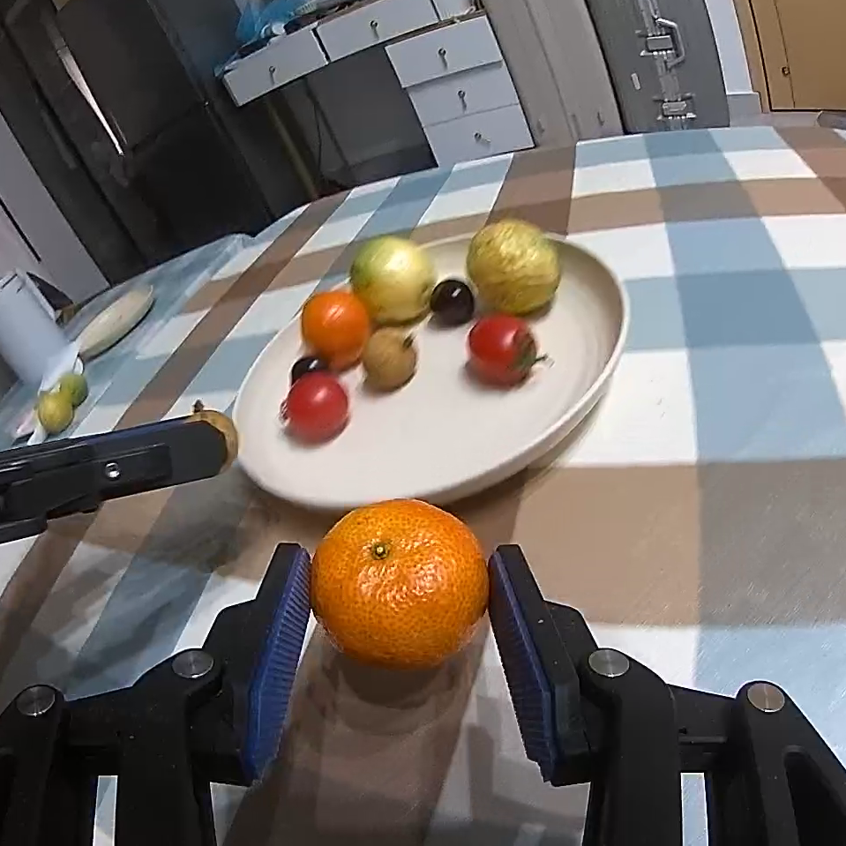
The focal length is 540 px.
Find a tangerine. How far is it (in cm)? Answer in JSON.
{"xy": [399, 589], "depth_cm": 11.0}
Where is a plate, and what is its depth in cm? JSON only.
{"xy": [443, 437], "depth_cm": 23.3}
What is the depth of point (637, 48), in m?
1.17
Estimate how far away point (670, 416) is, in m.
0.20
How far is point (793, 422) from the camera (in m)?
0.17
